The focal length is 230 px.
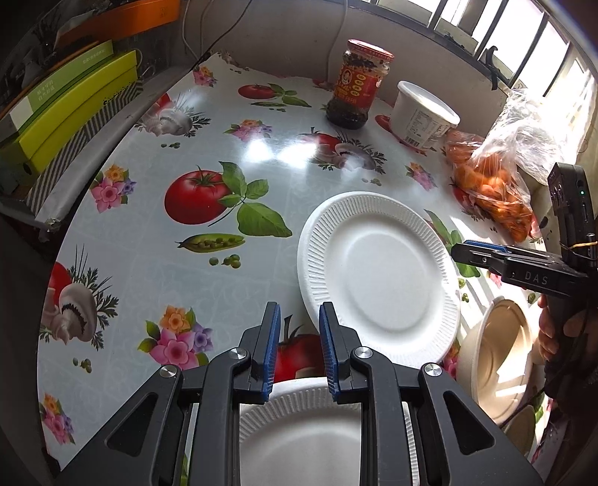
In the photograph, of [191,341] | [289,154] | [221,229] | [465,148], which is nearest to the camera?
[191,341]

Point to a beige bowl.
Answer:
[497, 354]

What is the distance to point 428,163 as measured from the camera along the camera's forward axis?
31.5 centimetres

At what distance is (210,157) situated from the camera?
0.228 meters

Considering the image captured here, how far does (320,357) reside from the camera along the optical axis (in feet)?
0.518

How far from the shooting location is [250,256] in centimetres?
18.5

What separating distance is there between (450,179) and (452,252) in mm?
207

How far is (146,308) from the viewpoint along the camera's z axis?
0.486 feet

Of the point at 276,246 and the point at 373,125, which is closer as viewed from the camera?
the point at 276,246

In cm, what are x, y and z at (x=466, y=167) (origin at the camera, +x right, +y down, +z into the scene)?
(26.9, -13.3, 27.5)

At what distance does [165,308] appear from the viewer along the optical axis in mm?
152

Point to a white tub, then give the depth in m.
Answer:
(422, 116), 0.265 m

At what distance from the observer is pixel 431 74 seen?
1.148 ft

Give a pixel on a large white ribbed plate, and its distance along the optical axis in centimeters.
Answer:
(378, 276), 19.7 centimeters

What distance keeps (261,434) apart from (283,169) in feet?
0.803

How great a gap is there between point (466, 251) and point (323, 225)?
138mm

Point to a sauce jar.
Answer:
(358, 89)

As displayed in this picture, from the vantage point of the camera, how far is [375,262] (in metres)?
0.202

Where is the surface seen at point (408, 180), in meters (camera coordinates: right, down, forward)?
(0.150, -0.095, 0.274)

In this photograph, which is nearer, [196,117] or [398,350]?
[398,350]

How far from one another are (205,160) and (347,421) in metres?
0.280
